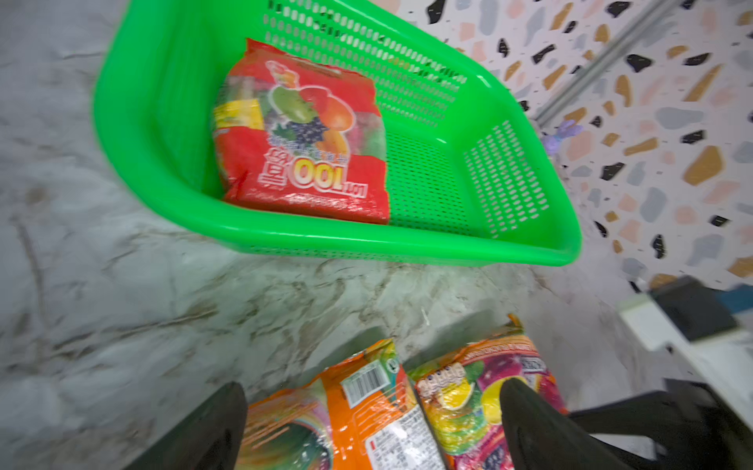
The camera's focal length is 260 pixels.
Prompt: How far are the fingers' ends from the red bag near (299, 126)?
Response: I'd put it at 18.5 cm.

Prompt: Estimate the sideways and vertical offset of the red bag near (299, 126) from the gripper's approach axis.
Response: Move 5.7 cm to the left and 7.2 cm up.

